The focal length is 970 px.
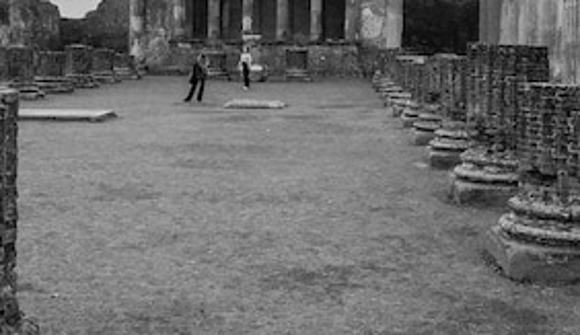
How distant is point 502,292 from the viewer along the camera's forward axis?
5.75m

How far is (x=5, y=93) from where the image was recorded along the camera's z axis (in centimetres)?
388

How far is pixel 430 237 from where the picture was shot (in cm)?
735

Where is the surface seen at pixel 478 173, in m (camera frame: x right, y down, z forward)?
(1.75, 0.06, 8.96)

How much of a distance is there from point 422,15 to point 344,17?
845 centimetres

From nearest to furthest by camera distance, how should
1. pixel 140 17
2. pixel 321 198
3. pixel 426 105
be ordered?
1. pixel 321 198
2. pixel 426 105
3. pixel 140 17

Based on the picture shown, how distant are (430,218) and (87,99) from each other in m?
17.7

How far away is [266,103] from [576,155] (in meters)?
15.8

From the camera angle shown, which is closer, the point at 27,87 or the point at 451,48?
the point at 27,87

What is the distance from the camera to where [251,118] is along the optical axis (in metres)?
18.9

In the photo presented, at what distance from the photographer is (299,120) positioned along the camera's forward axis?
1847cm

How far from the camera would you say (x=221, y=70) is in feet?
130

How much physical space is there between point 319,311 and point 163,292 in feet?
3.22

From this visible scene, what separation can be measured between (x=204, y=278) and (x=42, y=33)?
118 feet

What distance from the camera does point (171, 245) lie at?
698 cm

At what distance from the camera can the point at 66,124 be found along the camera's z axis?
17.4 m

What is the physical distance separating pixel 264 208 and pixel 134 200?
1.29 metres

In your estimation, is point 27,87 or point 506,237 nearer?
point 506,237

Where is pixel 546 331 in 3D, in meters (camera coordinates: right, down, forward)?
(1.32, 0.84, 4.96)

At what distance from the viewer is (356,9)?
136 ft

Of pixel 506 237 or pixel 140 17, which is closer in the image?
pixel 506 237

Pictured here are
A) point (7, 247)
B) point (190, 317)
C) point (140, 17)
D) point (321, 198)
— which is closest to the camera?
point (7, 247)

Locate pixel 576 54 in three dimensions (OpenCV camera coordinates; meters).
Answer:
(7.18, -2.83, 24.05)
